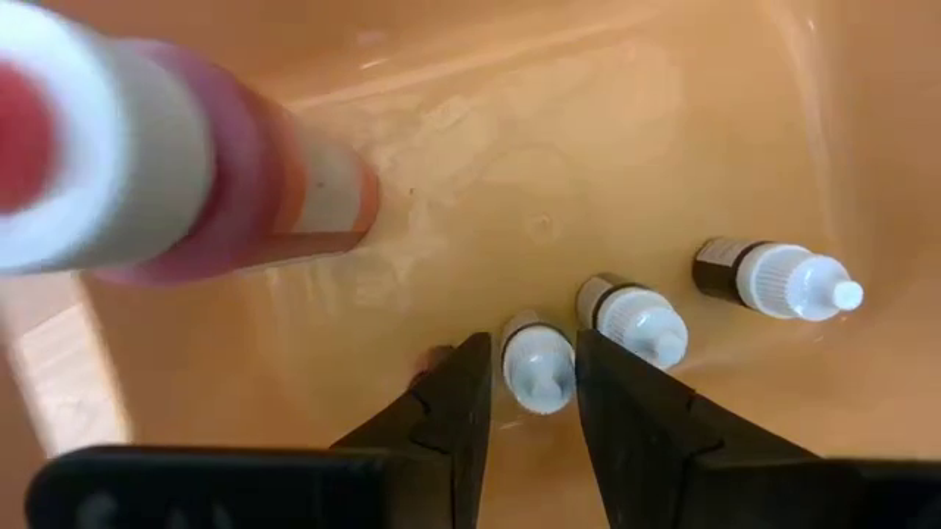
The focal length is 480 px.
The lateral move that lines the hand up with the white cap at pixel column 115, row 207 is 5 centimeters to the left.
To point straight at the white cap at pixel column 115, row 207, the robot's hand shifts in its camera picture up.
For the jaws to reach the small white-capped bottle at pixel column 537, row 347, they need to travel 0 centimeters to the right, 1 centimeter up and 1 centimeter back.
